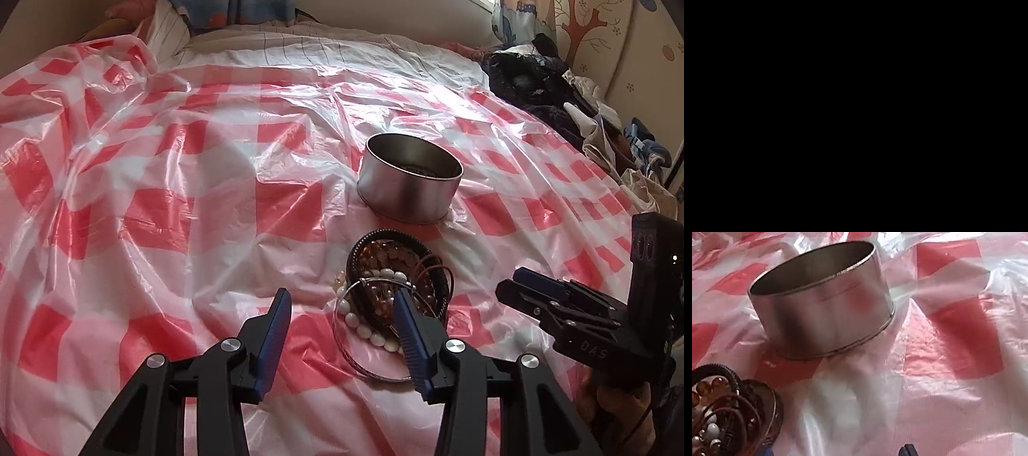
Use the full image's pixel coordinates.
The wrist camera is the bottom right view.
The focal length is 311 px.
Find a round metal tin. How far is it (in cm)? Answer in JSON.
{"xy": [830, 307], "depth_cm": 18.2}
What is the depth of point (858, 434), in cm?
15.1
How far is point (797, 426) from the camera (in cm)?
16.8
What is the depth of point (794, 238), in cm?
34.5
